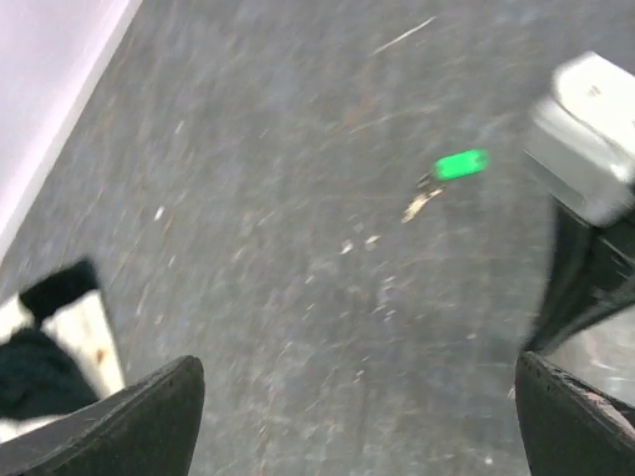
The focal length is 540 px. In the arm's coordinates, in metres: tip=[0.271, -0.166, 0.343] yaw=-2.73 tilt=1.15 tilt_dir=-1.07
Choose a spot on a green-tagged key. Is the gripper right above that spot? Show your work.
Green-tagged key: pixel (466, 162)
Spot straight below the gripper: (442, 416)
Error right in the image ≈ 0.034 m
Error up in the image ≈ 0.233 m
Image right, in the arm's axes = (cos(yaw), sin(yaw)) = (cos(-2.73), sin(-2.73)) = (-0.916, -0.400)
Image up, in the arm's axes = (-sin(yaw), cos(yaw)) = (0.400, -0.916)
Move = error right × image right + error up × image up = 0.034 × (-0.916, -0.400) + 0.233 × (0.400, -0.916) = (0.062, -0.227) m
Goal = tip + move = (0.271, -0.166) + (0.062, -0.227) = (0.333, -0.393) m
Length of the move = √(0.062² + (-0.227)²) = 0.235 m
Lined up (within 0.02 m)? 0.235 ≥ 0.02, so no
